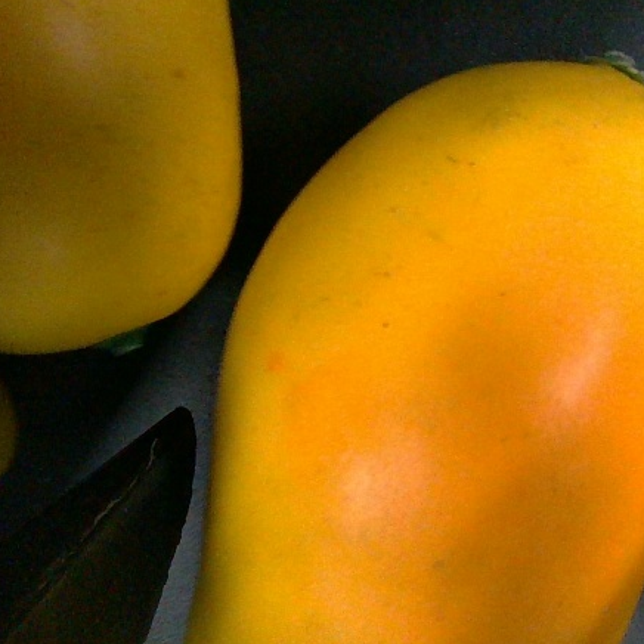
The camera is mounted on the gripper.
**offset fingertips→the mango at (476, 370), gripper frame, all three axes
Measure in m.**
Right 0.001 meters / up 0.034 meters / back 0.028 meters

